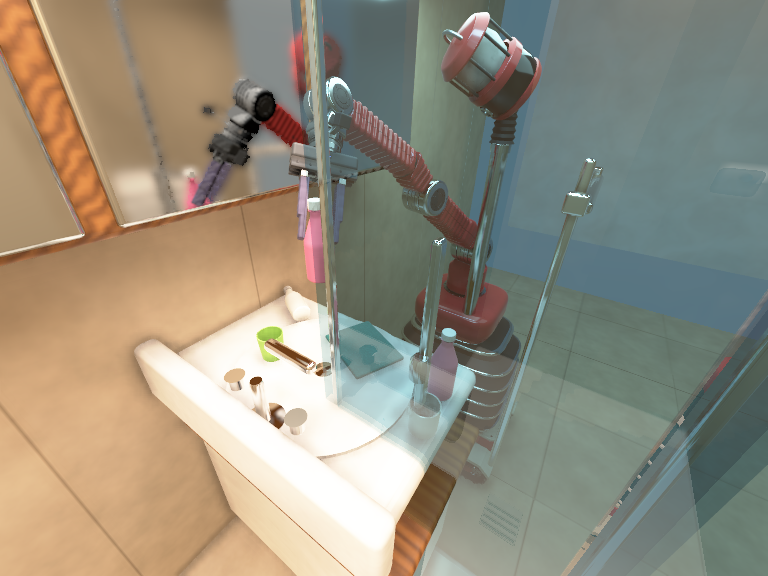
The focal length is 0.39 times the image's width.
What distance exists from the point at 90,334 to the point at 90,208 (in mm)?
390

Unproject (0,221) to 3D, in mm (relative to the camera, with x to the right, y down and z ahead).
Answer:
(-492, -85, 416)

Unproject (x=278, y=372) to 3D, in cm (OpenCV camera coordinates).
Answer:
(-27.4, 22.0, 84.3)

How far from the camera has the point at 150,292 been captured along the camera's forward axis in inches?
31.81

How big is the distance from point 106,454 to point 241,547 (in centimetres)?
73.1

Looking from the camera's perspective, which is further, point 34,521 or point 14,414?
point 34,521

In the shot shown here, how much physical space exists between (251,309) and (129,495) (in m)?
0.61

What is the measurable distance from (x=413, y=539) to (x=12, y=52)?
41.69 inches

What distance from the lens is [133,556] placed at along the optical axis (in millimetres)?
996

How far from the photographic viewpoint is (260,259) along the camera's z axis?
1.06 m

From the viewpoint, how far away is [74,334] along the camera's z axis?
27.73 inches

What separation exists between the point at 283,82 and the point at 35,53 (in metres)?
0.39

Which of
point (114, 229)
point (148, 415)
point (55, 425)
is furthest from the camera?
point (148, 415)

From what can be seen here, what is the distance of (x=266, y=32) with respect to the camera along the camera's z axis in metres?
0.63

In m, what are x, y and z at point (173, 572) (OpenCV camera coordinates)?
(-0.749, 1.012, 1.154)

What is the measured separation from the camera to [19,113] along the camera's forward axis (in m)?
0.40

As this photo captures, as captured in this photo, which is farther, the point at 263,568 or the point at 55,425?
the point at 263,568

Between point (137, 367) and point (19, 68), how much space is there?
0.67m

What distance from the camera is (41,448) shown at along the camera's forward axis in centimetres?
71.7

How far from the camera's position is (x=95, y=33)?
0.44 metres

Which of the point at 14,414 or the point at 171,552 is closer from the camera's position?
the point at 14,414

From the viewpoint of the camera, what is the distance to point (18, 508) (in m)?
0.71

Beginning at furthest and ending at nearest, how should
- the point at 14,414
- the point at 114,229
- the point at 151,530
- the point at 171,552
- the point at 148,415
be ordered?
the point at 171,552 > the point at 151,530 > the point at 148,415 > the point at 14,414 > the point at 114,229
